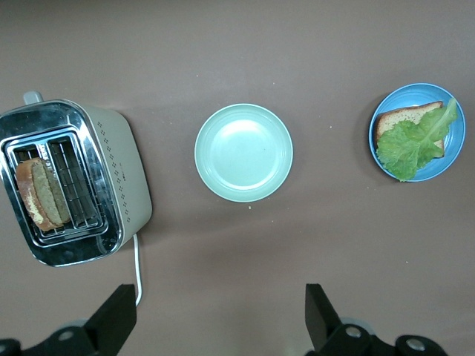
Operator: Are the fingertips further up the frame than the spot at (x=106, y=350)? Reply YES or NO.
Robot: YES
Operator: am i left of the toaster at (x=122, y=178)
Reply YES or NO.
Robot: NO
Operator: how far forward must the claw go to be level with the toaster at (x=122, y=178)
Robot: 31.7 cm
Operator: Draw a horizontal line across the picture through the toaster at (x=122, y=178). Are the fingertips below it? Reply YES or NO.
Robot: YES
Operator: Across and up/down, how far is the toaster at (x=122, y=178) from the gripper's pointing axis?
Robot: left 18.5 cm, up 3.9 cm
